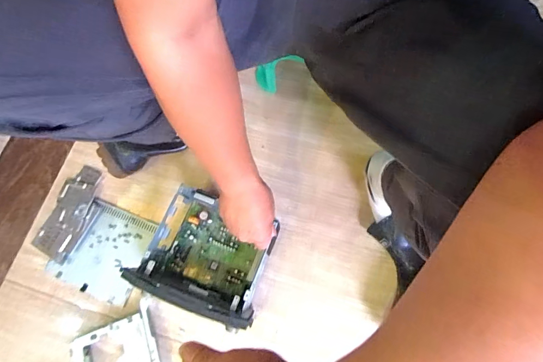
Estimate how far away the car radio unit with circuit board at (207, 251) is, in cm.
56.5
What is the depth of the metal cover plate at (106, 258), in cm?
63.6
